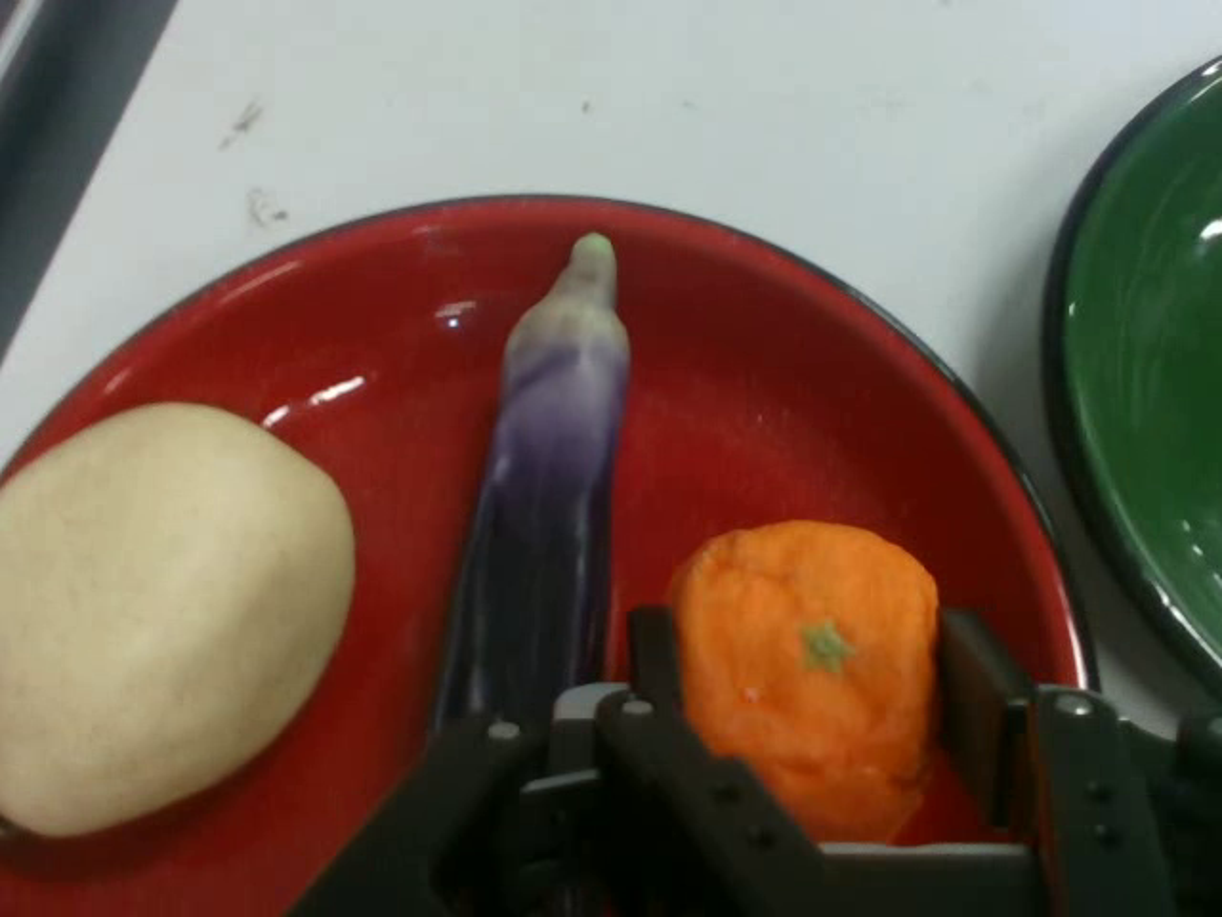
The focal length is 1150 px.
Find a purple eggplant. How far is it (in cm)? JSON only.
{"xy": [545, 518], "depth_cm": 24.0}
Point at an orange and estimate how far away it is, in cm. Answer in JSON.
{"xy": [812, 652], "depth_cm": 16.9}
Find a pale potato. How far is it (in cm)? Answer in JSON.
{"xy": [163, 612], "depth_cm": 21.2}
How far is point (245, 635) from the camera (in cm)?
22.1
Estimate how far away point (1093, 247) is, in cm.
26.6
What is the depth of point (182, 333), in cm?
26.9
